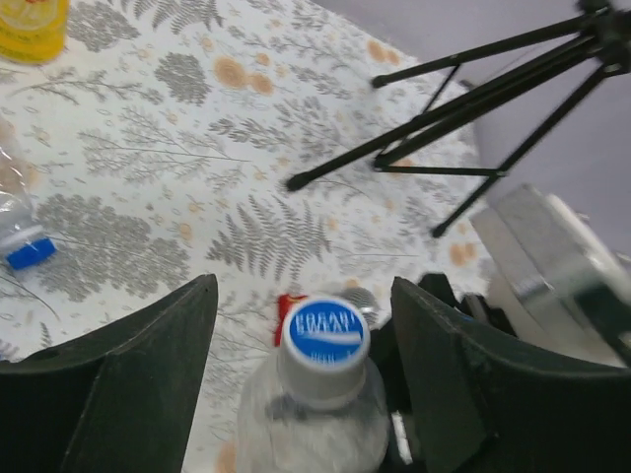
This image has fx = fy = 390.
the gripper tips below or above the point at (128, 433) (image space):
above
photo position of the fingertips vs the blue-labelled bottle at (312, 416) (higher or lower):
higher
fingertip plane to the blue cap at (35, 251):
9 cm
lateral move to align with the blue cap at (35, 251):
19 cm to the left
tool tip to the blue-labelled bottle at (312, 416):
5 cm
